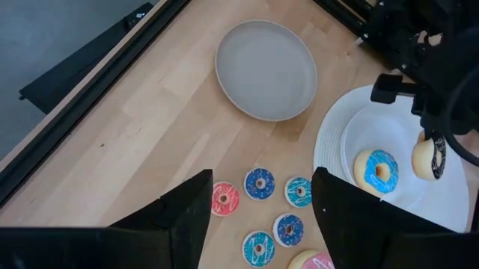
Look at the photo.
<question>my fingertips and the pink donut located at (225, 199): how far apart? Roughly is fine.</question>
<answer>About 26 cm.</answer>
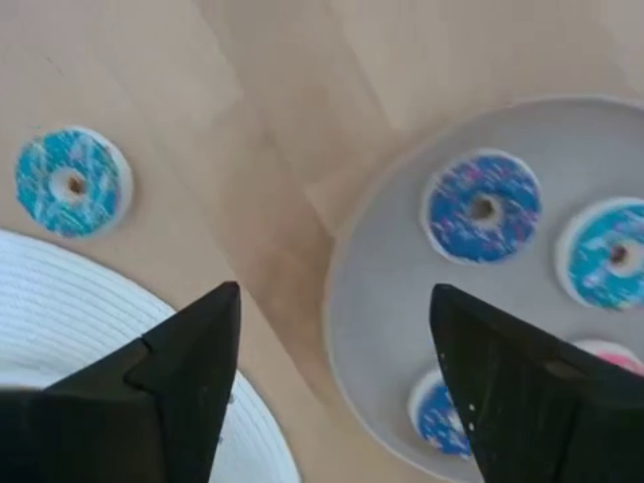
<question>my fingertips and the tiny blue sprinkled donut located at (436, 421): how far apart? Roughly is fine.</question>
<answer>About 13 cm.</answer>
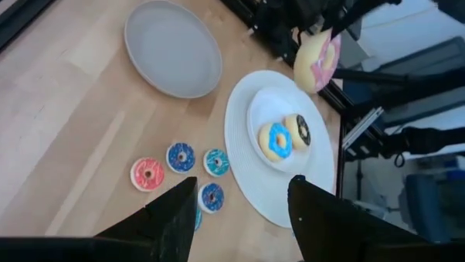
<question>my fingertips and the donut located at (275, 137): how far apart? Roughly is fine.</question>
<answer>About 42 cm.</answer>
